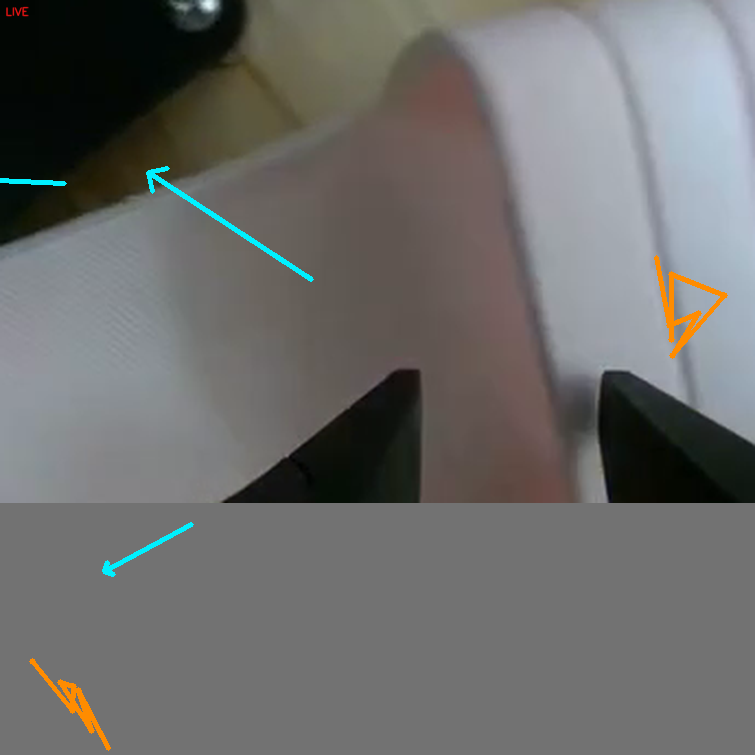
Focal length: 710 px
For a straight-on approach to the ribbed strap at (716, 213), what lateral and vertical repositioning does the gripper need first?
Adjust 32 mm right and 27 mm up.
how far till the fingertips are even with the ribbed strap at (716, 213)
Something like 16 mm.
